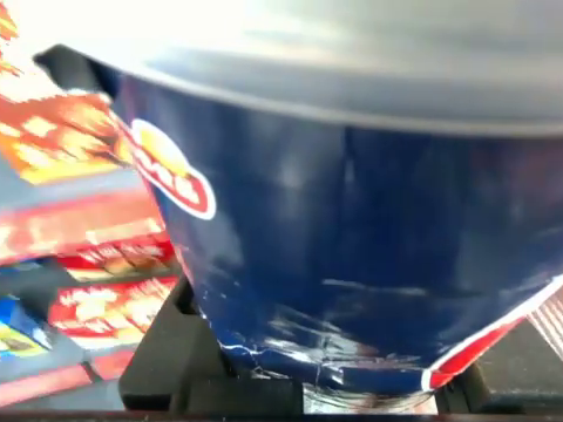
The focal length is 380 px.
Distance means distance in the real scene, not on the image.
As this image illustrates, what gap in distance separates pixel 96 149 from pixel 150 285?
0.36 m

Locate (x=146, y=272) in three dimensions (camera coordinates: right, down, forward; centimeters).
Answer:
(-22.6, 10.3, 64.7)

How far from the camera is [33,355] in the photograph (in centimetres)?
63.9

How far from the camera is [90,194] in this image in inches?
13.92

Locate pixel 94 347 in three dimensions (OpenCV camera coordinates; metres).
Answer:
(-0.318, 0.232, 0.659)

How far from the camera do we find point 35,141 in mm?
299

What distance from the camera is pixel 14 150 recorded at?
11.82 inches

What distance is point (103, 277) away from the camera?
2.121ft

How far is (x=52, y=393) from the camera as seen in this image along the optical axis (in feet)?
2.22

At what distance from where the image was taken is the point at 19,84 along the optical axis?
0.862ft

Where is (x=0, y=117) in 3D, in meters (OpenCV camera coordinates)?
(-0.199, -0.066, 0.277)

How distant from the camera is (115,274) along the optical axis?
25.49 inches

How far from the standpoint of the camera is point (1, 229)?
0.34 meters
